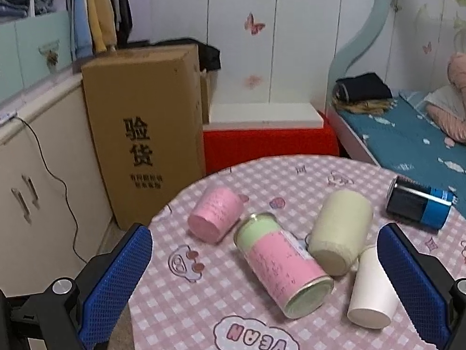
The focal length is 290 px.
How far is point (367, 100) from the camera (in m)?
1.61
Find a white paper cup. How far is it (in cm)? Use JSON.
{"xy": [373, 306], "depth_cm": 25.7}
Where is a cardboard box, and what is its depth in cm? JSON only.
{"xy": [141, 94], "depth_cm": 100.7}
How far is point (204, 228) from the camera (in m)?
0.39
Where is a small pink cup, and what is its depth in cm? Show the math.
Location: (217, 210)
Edge pixels: (199, 238), (232, 190)
Apparent size = √((232 - 199)² + (238 - 190)²) = 58 px
Actual size ≈ 8.7 cm
Depth = focal length × actual size / apparent size = 290 × 8.7 / 58 = 43.5 cm
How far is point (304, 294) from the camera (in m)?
0.28
